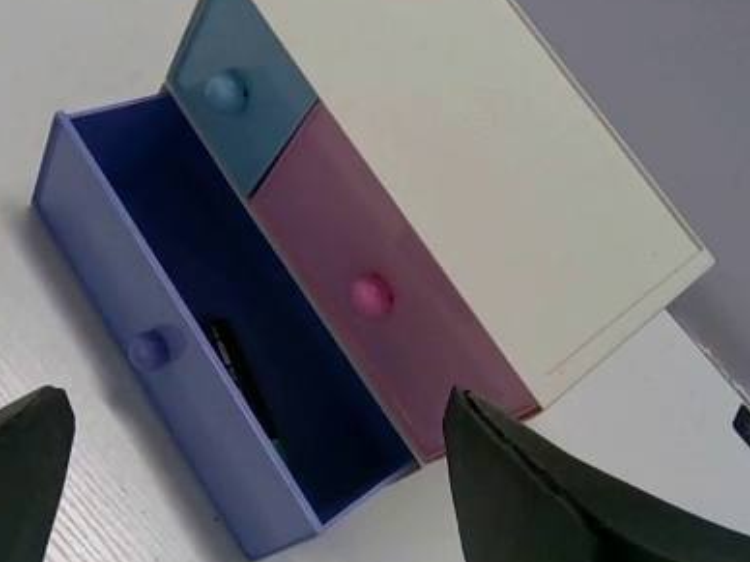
Input: What's the lateral misalignment of the blue drawer located at (234,80) relative to the jaws?
Output: 1.9 cm to the left, roughly.
Input: How far is the blue drawer located at (234,80) from where the picture was taken?
Output: About 33.6 cm from the camera.
